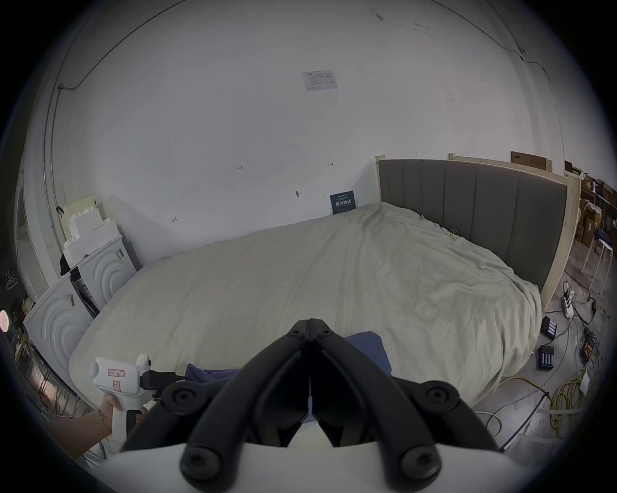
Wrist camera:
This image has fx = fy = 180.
the surface at (223,234) depth value (millimetres) = 1272
the surface at (322,233) camera depth (millimetres) = 902
closest to lens, the surface at (379,305) or the surface at (295,202) = surface at (379,305)
depth reading for the surface at (259,174) (millimetres) = 1145
